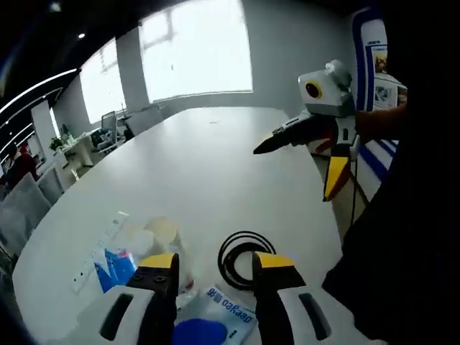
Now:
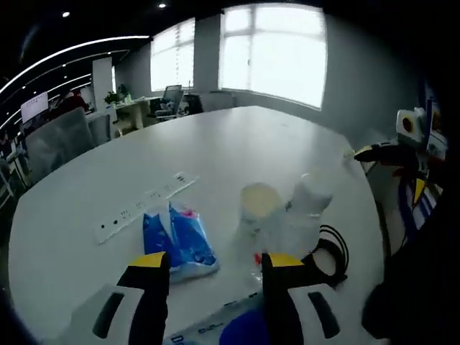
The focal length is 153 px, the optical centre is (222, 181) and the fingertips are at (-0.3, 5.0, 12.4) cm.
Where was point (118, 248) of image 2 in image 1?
[89, 293]
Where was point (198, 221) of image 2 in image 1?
[130, 259]
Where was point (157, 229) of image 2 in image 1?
[104, 273]
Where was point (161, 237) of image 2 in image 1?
[109, 279]
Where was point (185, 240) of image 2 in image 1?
[123, 277]
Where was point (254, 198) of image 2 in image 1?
[162, 228]
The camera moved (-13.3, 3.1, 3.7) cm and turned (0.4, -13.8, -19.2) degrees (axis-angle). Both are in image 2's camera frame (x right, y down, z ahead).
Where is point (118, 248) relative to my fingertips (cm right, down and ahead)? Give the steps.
Match in image 1: (89, 293)
Lens distortion: too large to triangulate
Estimated depth: about 22.0 cm
Right of the camera: about -19.6 cm
Down from the camera: about 12.6 cm
From the fingertips = (right, down, depth) - fingertips = (-19.6, 12.6, 22.0) - (-0.3, 5.0, 12.4) = (-19.3, 7.6, 9.6) cm
Is that point where the fingertips would close? no
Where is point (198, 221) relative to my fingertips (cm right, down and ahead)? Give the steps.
Match in image 1: (130, 259)
Lens distortion: too large to triangulate
Estimated depth: about 25.9 cm
Right of the camera: about -4.3 cm
Down from the camera: about 6.9 cm
From the fingertips = (right, down, depth) - fingertips = (-4.3, 6.9, 25.9) - (-0.3, 5.0, 12.4) = (-4.0, 1.9, 13.5) cm
Is that point where the fingertips would close? no
